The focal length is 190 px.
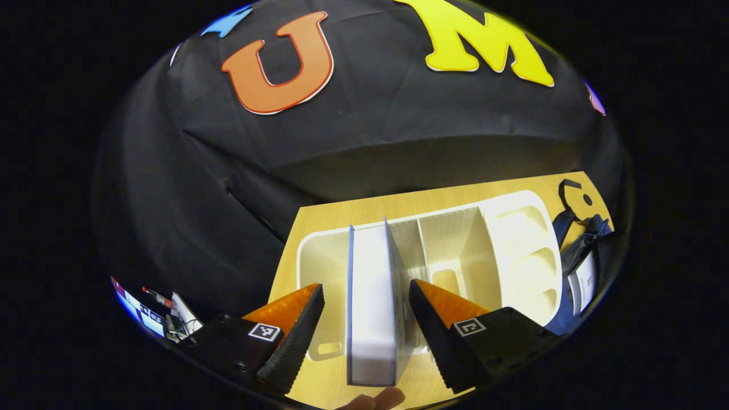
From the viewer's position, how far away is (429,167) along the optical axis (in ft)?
1.328

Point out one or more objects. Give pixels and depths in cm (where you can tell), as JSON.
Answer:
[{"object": "table", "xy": [319, 216], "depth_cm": 54.3}, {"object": "white bookshelf", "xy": [456, 245], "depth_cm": 26.7}, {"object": "dark schoolbag", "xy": [578, 267]}, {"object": "book", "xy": [371, 302]}]

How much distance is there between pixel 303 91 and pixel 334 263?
0.377 metres

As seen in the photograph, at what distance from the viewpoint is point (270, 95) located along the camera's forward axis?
0.929 ft

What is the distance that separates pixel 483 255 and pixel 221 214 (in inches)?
28.37

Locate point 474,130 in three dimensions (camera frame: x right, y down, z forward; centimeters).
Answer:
(23.7, -18.7, 29.7)

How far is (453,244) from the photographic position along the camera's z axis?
10.39 inches

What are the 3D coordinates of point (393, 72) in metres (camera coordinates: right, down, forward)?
(0.057, -0.287, 0.242)

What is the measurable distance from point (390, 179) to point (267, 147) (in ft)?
1.087

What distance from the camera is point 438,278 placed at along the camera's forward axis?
0.305 metres

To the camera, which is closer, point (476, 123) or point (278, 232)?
point (476, 123)

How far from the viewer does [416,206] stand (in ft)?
1.512

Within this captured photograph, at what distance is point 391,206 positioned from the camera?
0.485 m

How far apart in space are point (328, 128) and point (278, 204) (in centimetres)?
38.7

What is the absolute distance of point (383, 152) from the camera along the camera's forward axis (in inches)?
15.18

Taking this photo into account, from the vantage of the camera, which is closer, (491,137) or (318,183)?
(491,137)

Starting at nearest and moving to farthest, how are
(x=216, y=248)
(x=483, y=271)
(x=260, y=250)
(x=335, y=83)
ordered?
(x=483, y=271) < (x=335, y=83) < (x=216, y=248) < (x=260, y=250)

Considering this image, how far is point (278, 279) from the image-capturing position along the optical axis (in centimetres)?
43.0
